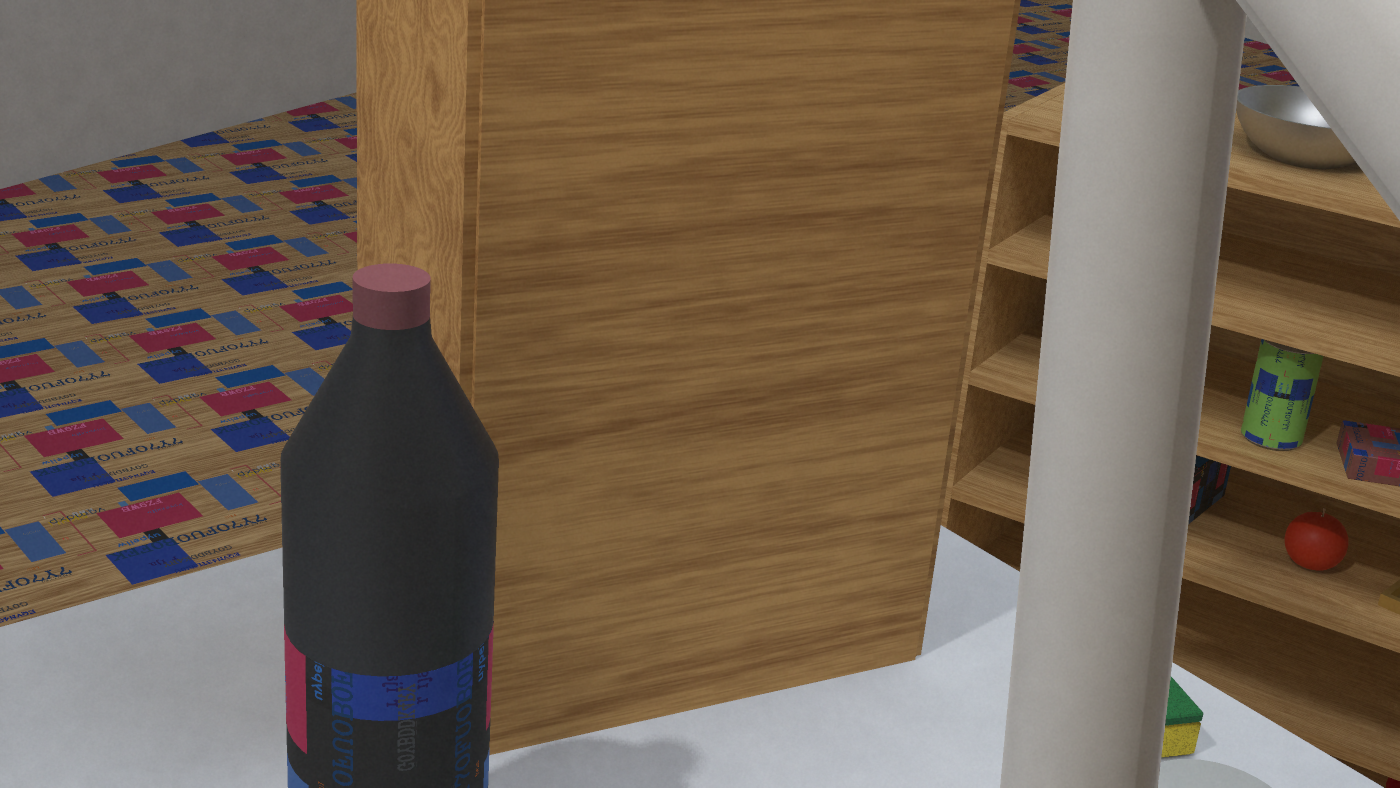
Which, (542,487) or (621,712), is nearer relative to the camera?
(542,487)

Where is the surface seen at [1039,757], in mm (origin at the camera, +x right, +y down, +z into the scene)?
(94, 101, 500)

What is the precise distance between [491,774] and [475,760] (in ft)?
0.51

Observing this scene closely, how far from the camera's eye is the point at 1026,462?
87.41 inches

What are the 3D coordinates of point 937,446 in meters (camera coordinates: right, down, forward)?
(0.131, 0.029, 0.992)

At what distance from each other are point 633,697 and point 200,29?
343.5 cm

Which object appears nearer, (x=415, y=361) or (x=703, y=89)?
(x=415, y=361)

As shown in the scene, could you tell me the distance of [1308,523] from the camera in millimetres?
2004

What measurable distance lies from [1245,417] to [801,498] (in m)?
1.14

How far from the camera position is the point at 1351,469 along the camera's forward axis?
1897 mm

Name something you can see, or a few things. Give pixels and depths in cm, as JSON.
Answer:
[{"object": "bottle", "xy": [389, 559], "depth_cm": 70.6}]

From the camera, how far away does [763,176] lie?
2.848 ft

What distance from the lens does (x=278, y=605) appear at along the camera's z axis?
1.05 m

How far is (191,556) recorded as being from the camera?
2474mm

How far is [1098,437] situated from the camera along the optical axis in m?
0.47

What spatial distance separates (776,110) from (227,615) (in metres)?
0.45

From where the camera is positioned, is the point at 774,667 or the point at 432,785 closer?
the point at 432,785

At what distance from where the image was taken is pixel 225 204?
3.75 meters
